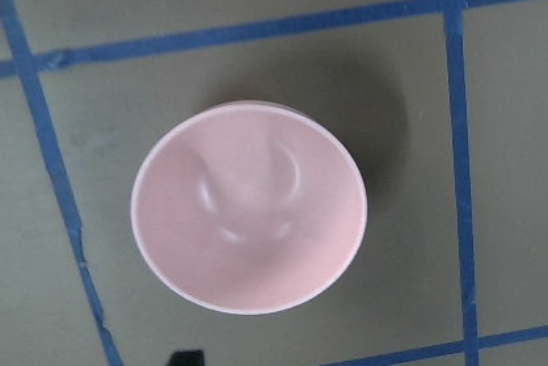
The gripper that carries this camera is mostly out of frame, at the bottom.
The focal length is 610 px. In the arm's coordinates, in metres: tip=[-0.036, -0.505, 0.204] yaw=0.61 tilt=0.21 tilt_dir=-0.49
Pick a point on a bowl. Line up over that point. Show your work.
Bowl: at (247, 207)
Where the gripper would land: (336, 163)
Offset right in the picture ≈ -0.051 m
Offset up in the picture ≈ -0.039 m
Picture right, in the arm's axes = (cos(yaw), sin(yaw)) = (cos(0.61), sin(0.61)) = (0.820, 0.573)
Picture up, in the arm's axes = (-sin(yaw), cos(yaw)) = (-0.573, 0.820)
Move = offset right * picture right + offset up * picture up = -0.051 * (0.820, 0.573) + (-0.039) * (-0.573, 0.820) = (-0.019, -0.061) m
New position = tip + move = (-0.036, -0.505) + (-0.019, -0.061) = (-0.055, -0.566) m
Length of the move = sqrt((-0.019)^2 + (-0.061)^2) = 0.064 m
Lined up to begin with (within 0.02 m)? 0.064 >= 0.02, so no
